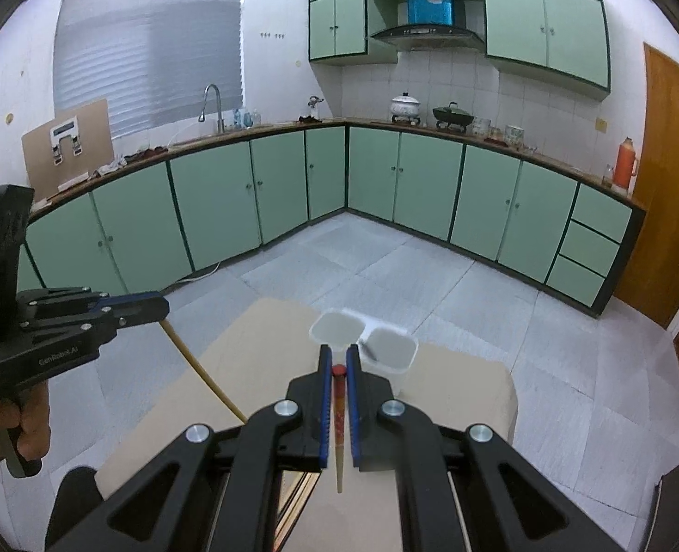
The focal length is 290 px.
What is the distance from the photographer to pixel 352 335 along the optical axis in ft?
1.382

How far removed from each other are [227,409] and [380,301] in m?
1.109

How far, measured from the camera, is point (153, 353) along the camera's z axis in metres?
1.085

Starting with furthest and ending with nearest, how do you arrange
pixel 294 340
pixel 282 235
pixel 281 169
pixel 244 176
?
pixel 282 235, pixel 281 169, pixel 244 176, pixel 294 340

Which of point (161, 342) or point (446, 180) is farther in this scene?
point (446, 180)

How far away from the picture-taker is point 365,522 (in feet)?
0.882

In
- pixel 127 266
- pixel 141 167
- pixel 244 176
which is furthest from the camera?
pixel 244 176

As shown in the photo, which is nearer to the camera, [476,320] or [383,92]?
[476,320]

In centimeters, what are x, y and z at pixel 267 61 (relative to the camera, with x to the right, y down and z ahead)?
(-57.7, -173.8, 176.1)

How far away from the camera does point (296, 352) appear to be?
0.523 m

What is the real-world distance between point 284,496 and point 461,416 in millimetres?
306

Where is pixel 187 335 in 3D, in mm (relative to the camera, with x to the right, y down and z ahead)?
(-729, 281, 1208)

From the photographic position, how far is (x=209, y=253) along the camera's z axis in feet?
5.173

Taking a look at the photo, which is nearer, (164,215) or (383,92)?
(164,215)

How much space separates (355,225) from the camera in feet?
7.209

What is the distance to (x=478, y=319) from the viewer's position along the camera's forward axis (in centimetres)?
131.6

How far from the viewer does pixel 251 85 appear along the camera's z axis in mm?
1782

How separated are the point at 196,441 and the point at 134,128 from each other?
80.98 inches

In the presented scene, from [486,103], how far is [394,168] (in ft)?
3.033

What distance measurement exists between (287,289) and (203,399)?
3.628 feet

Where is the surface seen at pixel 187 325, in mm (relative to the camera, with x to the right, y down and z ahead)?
(-760, 243, 1260)

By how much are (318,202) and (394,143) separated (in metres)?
0.720

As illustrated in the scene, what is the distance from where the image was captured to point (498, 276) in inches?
64.12
